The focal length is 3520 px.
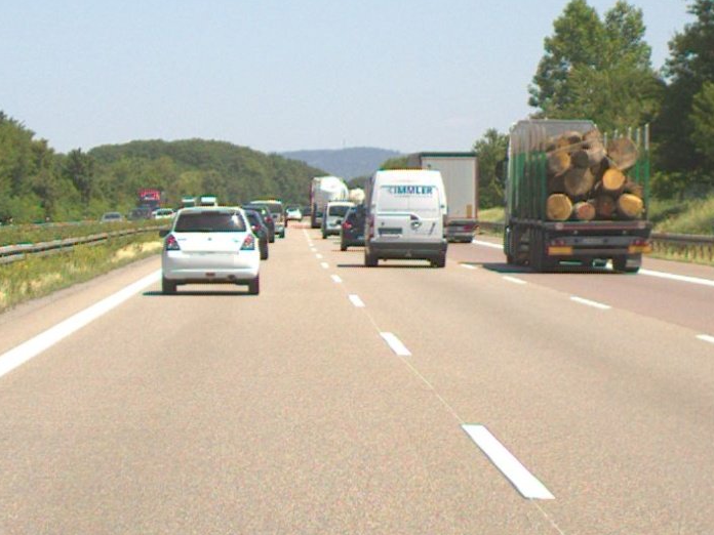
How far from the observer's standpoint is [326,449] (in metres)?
21.6

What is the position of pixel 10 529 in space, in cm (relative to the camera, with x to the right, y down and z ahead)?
(-161, 121, 1636)

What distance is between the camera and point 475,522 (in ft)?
55.0

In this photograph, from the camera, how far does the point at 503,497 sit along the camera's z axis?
18309 mm

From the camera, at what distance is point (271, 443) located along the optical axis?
72.8 feet

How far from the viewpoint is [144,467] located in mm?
20167

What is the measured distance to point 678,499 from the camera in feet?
60.6

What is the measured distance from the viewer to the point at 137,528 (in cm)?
1645

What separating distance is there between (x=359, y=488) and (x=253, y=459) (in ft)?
6.27

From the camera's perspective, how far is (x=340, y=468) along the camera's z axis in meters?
20.0

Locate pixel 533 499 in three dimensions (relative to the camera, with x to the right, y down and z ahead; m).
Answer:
(0.91, 1.18, 18.11)

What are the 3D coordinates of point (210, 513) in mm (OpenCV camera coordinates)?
(-720, 1204, 17257)

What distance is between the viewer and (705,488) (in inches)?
749
